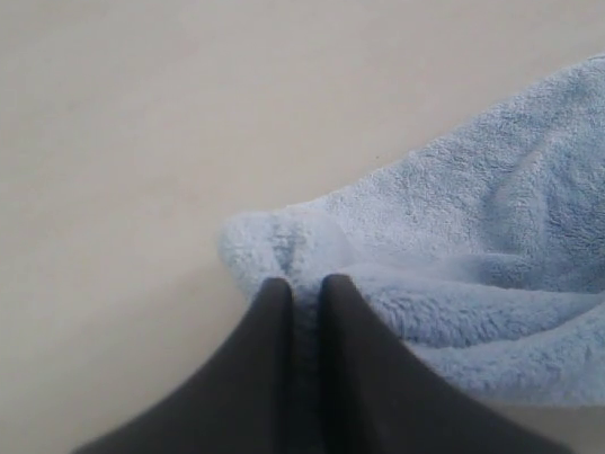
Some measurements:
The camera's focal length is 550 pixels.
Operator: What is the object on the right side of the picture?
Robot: It is a light blue towel.
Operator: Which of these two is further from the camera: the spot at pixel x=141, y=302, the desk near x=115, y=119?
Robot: desk near x=115, y=119
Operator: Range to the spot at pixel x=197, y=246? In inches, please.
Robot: 15.2
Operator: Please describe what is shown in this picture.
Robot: A light blue cloth lies partly folded on a plain beige surface, with the dark, blurred fingers of a gripper in the foreground.
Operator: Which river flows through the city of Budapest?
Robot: The Danube flows through Budapest.
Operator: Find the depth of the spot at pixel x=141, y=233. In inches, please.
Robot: 15.8
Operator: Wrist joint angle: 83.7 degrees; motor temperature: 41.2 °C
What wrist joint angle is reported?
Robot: 83.7 degrees
